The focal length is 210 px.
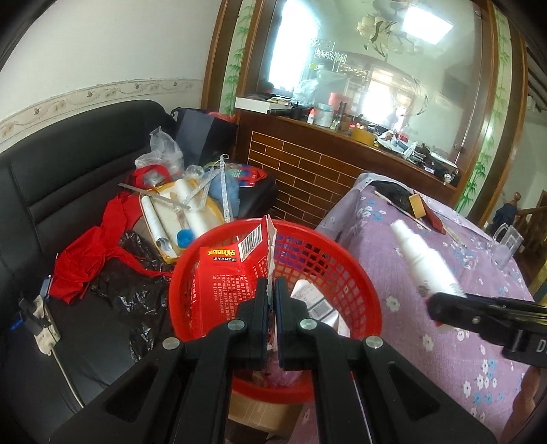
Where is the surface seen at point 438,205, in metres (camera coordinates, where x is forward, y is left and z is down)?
(0.614, -0.637, -0.088)

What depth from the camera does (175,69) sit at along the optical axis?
3.073 ft

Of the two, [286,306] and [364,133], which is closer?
[286,306]

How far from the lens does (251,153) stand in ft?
3.581

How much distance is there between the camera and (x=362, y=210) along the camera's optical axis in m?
0.445

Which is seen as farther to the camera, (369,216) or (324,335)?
(369,216)

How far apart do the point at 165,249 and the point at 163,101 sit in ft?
3.382

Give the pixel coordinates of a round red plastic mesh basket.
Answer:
(342, 274)

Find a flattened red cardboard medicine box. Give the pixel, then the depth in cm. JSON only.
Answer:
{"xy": [231, 262], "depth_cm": 14.1}

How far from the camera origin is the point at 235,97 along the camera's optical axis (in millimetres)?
976

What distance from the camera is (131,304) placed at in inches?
17.17

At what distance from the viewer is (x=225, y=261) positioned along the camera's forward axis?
0.143 metres

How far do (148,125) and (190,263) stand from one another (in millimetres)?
929

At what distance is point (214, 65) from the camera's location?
92.6 cm

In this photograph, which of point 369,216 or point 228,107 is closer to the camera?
point 369,216

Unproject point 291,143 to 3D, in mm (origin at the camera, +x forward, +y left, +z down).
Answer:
(948, -94, -407)

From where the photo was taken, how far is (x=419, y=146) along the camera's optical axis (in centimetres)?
79.7

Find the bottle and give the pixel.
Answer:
(424, 262)

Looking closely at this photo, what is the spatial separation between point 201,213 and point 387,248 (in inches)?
21.69

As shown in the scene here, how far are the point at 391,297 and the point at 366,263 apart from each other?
72mm
